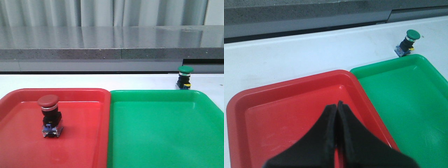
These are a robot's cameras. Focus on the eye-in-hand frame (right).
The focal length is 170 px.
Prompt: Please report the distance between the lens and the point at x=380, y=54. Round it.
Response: Roughly 51 centimetres

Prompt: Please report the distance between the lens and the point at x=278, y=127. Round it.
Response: Roughly 33 centimetres

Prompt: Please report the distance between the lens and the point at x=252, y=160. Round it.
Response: Roughly 29 centimetres

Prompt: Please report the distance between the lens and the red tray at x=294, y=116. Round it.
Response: Roughly 35 centimetres

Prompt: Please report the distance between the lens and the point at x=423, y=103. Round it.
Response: Roughly 42 centimetres

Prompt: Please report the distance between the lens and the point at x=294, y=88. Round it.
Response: Roughly 36 centimetres

